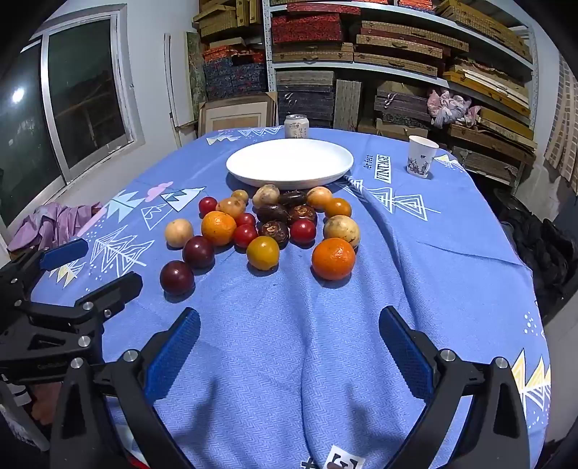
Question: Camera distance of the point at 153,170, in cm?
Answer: 51.9 centimetres

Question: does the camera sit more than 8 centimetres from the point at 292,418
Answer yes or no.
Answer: Yes

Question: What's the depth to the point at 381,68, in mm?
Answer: 930 millimetres

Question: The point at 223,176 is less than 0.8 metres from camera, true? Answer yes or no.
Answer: Yes

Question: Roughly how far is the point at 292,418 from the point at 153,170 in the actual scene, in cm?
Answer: 65.0 centimetres

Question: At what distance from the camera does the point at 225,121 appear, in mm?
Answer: 1396 millimetres

